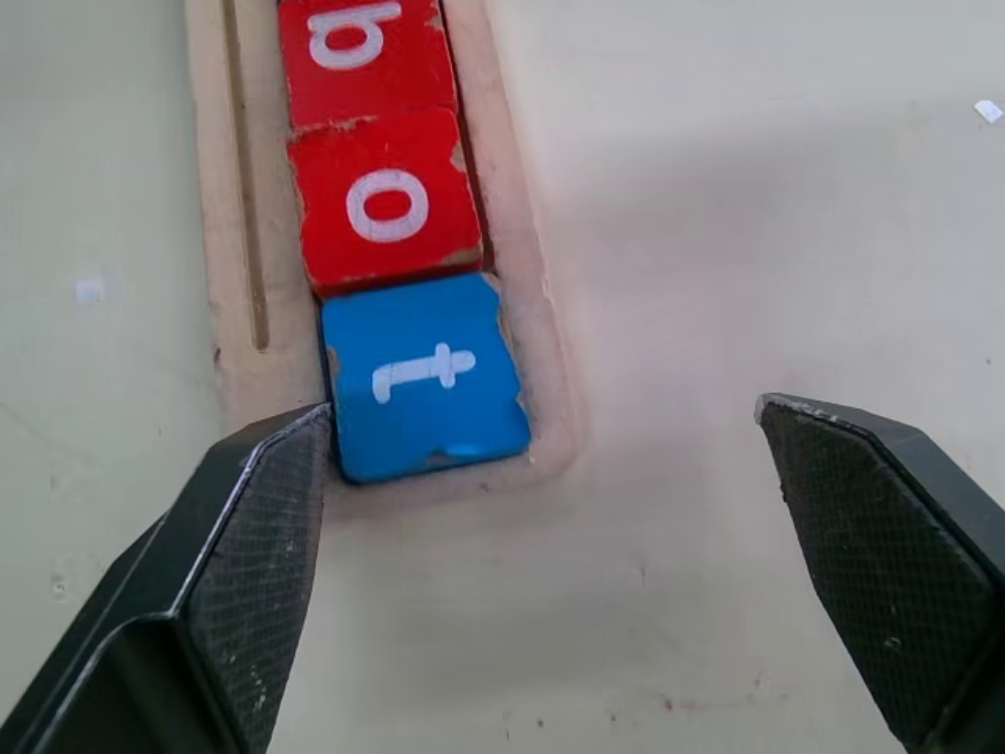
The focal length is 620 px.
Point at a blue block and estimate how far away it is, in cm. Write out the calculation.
Pixel: (424, 373)
Opposite edges: (405, 286), (439, 467)
Size in pixels = sqrt((439 - 405)^2 + (467 - 286)^2) = 184 px
Physical size ≈ 3.1 cm
Distance = focal length * physical size / size in pixels = 620 * 3.1 / 184 = 10.4 cm
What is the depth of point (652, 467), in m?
0.104
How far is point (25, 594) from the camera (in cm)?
10.2
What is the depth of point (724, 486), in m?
0.103
